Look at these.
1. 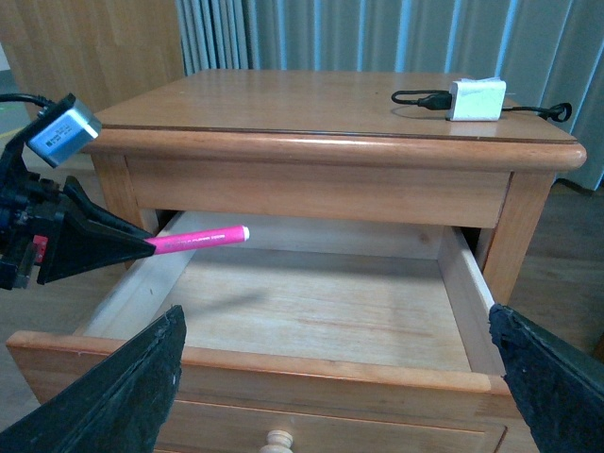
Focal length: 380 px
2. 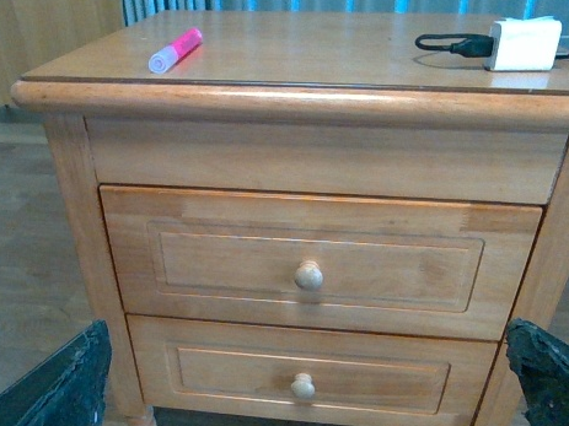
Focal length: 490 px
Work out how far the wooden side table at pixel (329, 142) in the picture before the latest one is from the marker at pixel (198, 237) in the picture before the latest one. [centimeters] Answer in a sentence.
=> The 3D distance between the wooden side table at pixel (329, 142) in the picture before the latest one and the marker at pixel (198, 237) in the picture before the latest one comes to 13.9 cm.
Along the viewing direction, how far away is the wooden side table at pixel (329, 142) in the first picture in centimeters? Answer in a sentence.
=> The range from the camera to the wooden side table at pixel (329, 142) in the first picture is 32.8 cm.
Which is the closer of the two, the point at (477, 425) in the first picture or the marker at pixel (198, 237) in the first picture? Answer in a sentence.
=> Between the point at (477, 425) in the first picture and the marker at pixel (198, 237) in the first picture, the lens is nearest to the point at (477, 425) in the first picture.
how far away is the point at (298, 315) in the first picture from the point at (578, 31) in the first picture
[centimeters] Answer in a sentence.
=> The 3D distance between the point at (578, 31) in the first picture and the point at (298, 315) in the first picture comes to 114.7 cm.
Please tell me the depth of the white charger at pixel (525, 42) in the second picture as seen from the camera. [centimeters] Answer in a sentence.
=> The white charger at pixel (525, 42) in the second picture sits 37.3 cm from the camera.
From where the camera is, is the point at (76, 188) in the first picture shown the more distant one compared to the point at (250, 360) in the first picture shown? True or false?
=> true
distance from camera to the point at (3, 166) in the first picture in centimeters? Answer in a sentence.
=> From the look of it, the point at (3, 166) in the first picture is 22.7 cm from the camera.
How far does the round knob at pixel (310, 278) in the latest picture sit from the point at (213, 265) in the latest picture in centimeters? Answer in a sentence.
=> The real-world distance between the point at (213, 265) in the latest picture and the round knob at pixel (310, 278) in the latest picture is approximately 9.1 cm.
